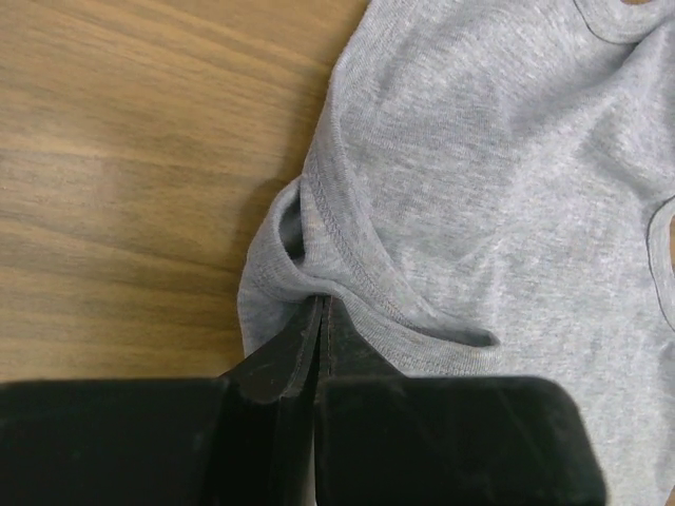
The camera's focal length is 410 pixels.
Q: I wonder if the point at (600, 210) is further away from the camera than the point at (10, 281). True or false?
A: True.
Q: closer to camera: the point at (104, 67) or the point at (274, 169)?
A: The point at (104, 67).
Q: How far does the point at (458, 298) lie from the point of view of this shot? Report lengths in millimeters.
A: 168 millimetres.
Q: Does the gap between the lens and the point at (629, 202) exceed 100 millimetres? True or false?
A: True.
Q: Please report the distance between the lens and the point at (15, 151). Report lengths in millimeters.
A: 108 millimetres.
